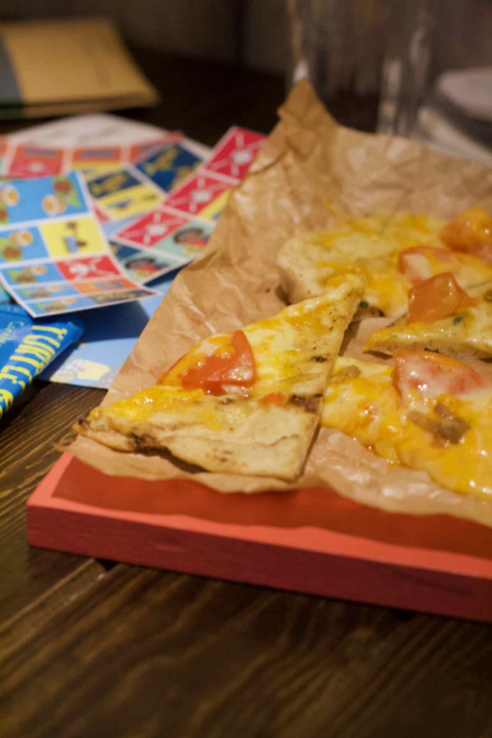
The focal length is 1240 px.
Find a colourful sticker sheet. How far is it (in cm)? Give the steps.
Location: (184, 209)
Endpoints: (127, 272), (252, 132)
Size in the image = √((252 − 127)² + (272 − 132)²) = 188 px
Physical size ≈ 10.7 cm
Depth = focal length × physical size / size in the image = 1240 × 10.7 / 188 = 70.6 cm
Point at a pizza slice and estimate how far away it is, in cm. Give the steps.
Location: (239, 394)
Endpoints: (119, 450), (359, 301)
Size in the image = √((359 − 119)² + (450 − 301)²) = 282 px
Physical size ≈ 11.8 cm
Depth = focal length × physical size / size in the image = 1240 × 11.8 / 282 = 51.9 cm
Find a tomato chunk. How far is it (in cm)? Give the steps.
Location: (222, 367)
Endpoints: (184, 387), (252, 352)
Size in the image = √((252 − 184)² + (387 − 352)²) = 76 px
Physical size ≈ 3.3 cm
Depth = focal length × physical size / size in the image = 1240 × 3.3 / 76 = 53.8 cm
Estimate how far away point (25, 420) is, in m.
0.548
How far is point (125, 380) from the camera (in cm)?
54.4
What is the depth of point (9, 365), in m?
0.553
